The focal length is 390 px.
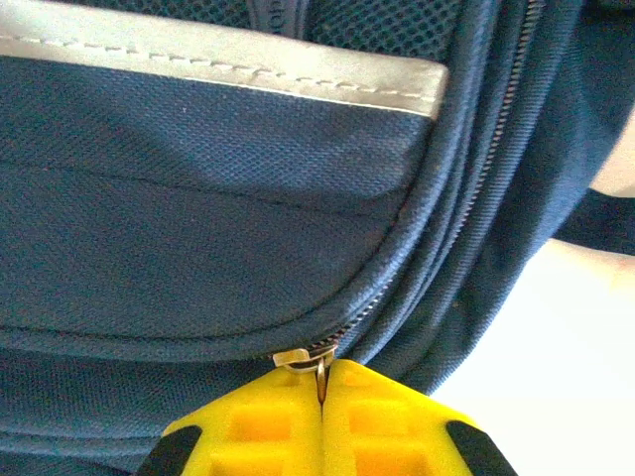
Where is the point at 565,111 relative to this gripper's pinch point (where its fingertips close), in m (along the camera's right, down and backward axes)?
(0.061, -0.067, -0.005)

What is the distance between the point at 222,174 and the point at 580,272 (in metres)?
0.155

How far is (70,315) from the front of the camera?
0.247 ft

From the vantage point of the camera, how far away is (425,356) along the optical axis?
0.345ft

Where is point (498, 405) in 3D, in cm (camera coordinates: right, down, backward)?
(7.7, 7.1, -16.5)

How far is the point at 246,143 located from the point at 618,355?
181 mm

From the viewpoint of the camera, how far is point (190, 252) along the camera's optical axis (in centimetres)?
7.8

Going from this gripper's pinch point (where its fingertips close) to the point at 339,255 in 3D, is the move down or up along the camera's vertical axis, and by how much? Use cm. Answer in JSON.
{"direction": "up", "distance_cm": 3.1}

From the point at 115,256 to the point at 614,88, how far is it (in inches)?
5.26

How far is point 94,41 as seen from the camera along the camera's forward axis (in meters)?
0.066

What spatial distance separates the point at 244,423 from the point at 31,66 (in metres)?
0.073

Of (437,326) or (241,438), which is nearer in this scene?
(241,438)

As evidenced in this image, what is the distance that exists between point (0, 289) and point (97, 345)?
0.068 feet

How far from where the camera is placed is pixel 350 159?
0.241 ft

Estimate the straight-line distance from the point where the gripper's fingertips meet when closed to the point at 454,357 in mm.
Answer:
36

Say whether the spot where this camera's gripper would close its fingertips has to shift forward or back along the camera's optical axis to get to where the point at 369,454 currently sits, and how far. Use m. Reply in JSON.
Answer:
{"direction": "back", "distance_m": 0.035}

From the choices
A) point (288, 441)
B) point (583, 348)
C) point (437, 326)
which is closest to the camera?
point (288, 441)

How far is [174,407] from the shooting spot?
0.086 m

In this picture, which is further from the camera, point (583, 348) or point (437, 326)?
point (583, 348)

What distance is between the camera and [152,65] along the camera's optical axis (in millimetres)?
68

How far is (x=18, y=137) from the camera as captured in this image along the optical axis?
0.232 ft

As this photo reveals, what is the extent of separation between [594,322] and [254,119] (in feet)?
0.548

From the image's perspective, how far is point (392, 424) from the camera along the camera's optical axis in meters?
0.071

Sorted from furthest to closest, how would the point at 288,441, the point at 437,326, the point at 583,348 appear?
the point at 583,348
the point at 437,326
the point at 288,441

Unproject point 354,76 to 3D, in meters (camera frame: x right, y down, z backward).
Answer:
(0.007, -0.029, -0.069)

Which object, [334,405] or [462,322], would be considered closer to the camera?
[334,405]

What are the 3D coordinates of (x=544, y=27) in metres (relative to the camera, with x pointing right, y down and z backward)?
(0.047, -0.043, -0.080)
